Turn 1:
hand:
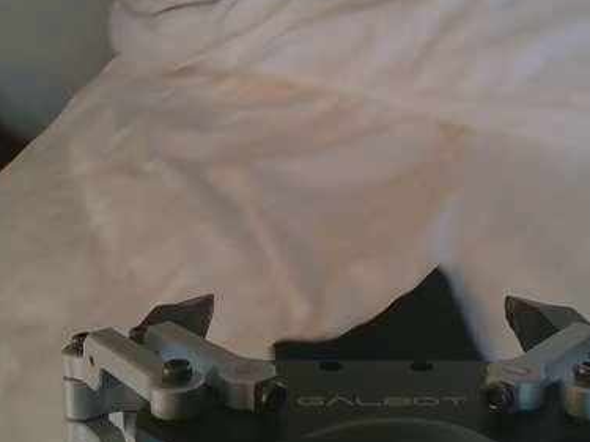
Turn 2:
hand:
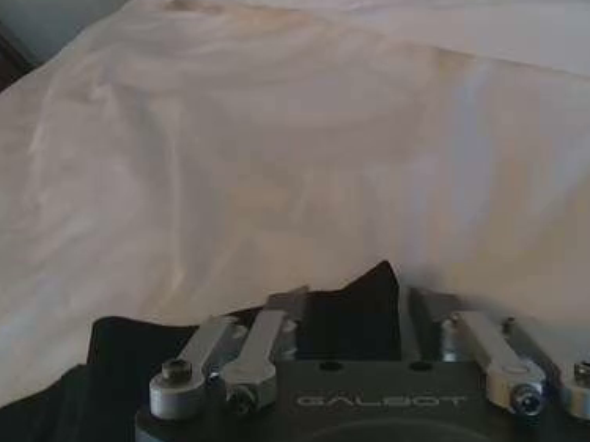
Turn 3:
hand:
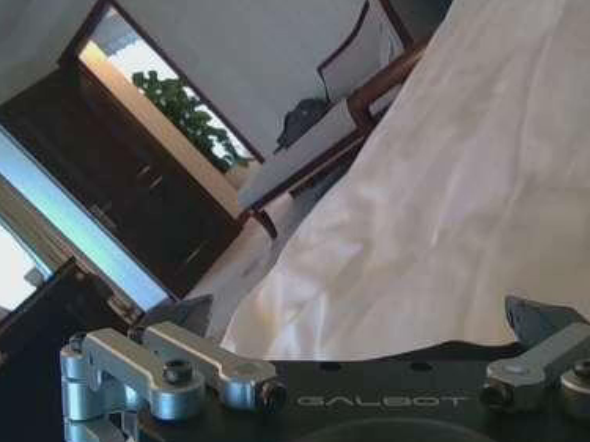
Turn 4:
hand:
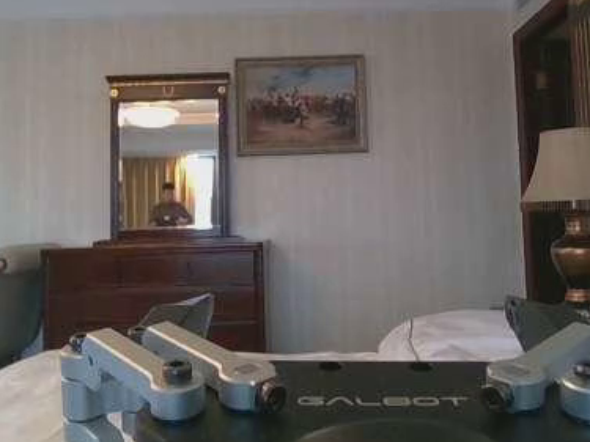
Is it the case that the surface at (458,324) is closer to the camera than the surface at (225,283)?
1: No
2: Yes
2
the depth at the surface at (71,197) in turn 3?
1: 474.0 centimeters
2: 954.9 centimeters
1
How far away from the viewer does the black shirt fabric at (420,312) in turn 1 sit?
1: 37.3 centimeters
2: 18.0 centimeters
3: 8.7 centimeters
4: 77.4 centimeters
1
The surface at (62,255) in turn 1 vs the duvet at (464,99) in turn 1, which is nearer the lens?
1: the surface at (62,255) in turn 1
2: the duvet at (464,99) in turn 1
2
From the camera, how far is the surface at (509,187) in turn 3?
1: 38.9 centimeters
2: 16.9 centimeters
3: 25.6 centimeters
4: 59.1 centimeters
1
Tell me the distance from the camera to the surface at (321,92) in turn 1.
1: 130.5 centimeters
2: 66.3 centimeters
2
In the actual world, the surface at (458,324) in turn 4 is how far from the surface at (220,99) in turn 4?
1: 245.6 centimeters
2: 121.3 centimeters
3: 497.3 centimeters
1
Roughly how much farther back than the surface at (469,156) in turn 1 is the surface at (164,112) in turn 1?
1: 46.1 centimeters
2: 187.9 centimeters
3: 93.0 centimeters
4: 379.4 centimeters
1
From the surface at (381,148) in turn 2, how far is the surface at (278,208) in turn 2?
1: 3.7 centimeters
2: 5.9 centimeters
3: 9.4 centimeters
2
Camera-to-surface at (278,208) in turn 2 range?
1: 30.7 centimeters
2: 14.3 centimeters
1
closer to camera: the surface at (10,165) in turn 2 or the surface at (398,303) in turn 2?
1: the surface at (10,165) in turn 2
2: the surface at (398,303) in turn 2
2
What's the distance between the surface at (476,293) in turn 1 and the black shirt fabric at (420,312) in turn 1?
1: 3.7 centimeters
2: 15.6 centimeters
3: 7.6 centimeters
1
